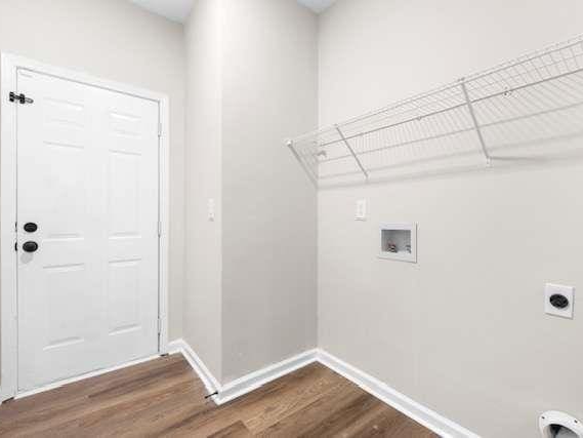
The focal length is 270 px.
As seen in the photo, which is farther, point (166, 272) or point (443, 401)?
point (166, 272)

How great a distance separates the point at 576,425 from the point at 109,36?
327cm

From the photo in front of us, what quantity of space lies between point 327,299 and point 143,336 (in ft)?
4.72

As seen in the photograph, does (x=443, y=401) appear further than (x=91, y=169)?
No

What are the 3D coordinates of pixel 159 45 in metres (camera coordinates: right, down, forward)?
(-1.04, -1.37, 2.19)

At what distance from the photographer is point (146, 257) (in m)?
2.15

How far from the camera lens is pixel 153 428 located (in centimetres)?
145

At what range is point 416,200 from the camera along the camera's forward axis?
151cm

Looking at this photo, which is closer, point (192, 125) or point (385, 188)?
point (385, 188)

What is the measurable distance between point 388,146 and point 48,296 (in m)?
2.36

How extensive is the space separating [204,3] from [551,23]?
196 centimetres

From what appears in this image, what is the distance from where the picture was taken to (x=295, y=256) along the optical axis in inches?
79.6

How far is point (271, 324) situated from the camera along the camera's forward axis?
1904 millimetres

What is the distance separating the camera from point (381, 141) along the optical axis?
1694 millimetres

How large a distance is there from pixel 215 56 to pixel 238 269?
1.35 meters

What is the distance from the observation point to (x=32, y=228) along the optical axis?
1738mm

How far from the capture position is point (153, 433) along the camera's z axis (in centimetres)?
142

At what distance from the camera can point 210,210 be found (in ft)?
5.99

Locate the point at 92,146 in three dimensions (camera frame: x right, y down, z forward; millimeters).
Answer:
(-1370, -503, 1923)

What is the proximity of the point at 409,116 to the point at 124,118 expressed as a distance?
1964mm

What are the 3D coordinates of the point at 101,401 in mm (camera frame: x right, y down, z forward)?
(-1130, 1088, 1664)
